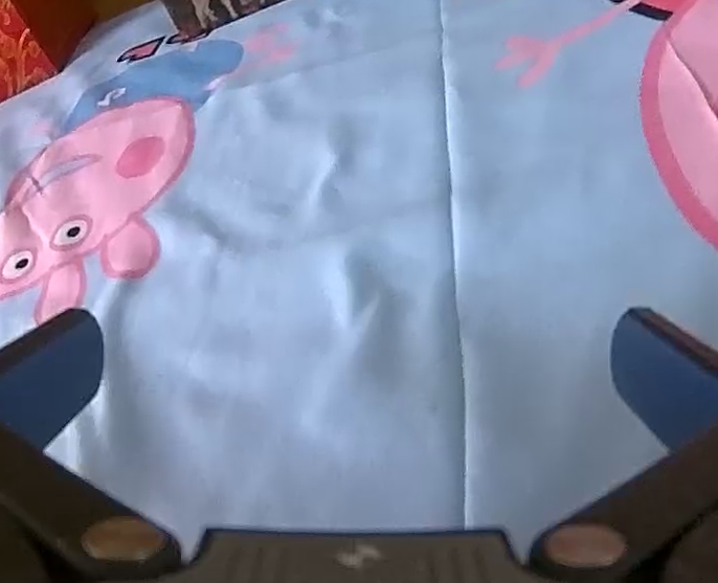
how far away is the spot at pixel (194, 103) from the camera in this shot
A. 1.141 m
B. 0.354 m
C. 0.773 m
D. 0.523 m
B.
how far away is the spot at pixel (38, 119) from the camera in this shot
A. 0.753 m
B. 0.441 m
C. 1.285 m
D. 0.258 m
B.
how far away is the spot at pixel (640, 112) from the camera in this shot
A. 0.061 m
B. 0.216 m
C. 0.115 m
B.
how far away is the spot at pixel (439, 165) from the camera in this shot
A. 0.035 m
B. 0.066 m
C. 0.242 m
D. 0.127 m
C.
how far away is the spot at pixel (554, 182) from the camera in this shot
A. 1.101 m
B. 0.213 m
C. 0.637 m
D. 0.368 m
B.
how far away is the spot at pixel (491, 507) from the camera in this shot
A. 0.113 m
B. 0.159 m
B.
